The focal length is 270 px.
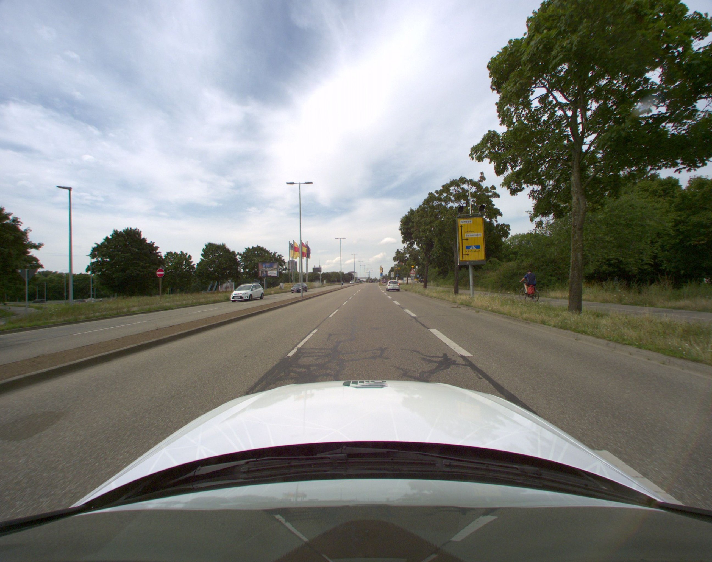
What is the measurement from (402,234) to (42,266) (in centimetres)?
5435

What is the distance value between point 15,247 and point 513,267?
4606cm

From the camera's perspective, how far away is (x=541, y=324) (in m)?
8.24

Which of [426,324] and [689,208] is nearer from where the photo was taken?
[426,324]

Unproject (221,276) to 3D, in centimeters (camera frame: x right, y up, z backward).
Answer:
(-3815, 77, -7298)

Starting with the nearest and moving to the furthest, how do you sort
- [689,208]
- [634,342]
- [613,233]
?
[634,342] → [613,233] → [689,208]

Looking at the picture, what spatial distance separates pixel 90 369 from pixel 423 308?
42.6 ft

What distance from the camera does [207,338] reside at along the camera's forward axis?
764 centimetres

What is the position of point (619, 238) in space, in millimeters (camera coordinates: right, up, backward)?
(18727, 2898, -19320)

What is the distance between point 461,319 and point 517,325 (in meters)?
2.13

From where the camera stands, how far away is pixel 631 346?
216 inches

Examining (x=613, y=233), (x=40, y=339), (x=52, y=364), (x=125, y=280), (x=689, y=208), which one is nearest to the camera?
(x=52, y=364)

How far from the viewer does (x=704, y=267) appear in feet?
79.2

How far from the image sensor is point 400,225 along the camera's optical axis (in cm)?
3244

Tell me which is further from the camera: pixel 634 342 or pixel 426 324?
pixel 426 324

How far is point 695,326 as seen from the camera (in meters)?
6.39

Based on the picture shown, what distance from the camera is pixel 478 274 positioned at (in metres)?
30.1

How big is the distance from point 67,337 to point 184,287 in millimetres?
76703

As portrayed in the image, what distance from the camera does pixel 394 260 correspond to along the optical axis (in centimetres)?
5533

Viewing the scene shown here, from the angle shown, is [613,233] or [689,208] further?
[689,208]

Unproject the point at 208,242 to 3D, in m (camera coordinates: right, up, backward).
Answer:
(-40.85, 9.68, -71.54)

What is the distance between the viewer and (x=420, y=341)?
22.1 ft

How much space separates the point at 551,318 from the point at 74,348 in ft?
44.3
